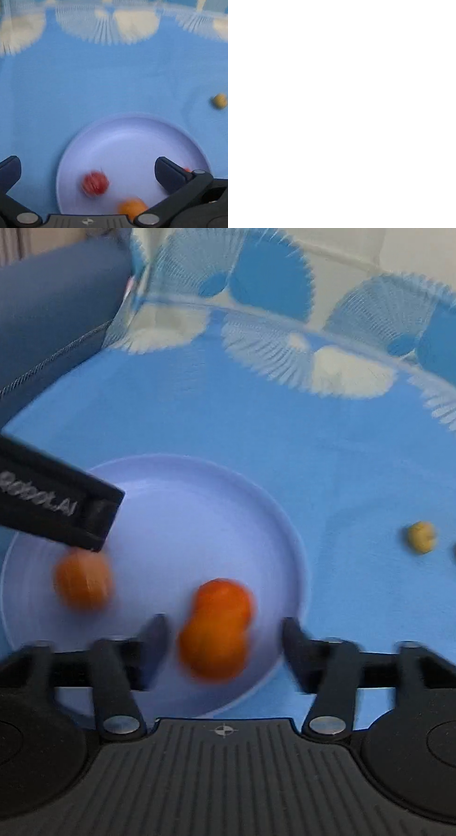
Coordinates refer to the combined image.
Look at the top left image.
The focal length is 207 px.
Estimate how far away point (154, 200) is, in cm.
22.6
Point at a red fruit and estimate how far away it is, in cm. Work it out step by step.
Pixel: (94, 183)
Opposite edges: (80, 184), (109, 184)
Size in the image = 109 − 80 = 29 px
Physical size ≈ 3.3 cm
Depth = focal length × physical size / size in the image = 207 × 3.3 / 29 = 23.6 cm
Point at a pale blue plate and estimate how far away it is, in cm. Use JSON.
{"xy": [131, 142], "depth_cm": 27.7}
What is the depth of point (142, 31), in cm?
46.2
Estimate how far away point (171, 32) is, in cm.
46.3
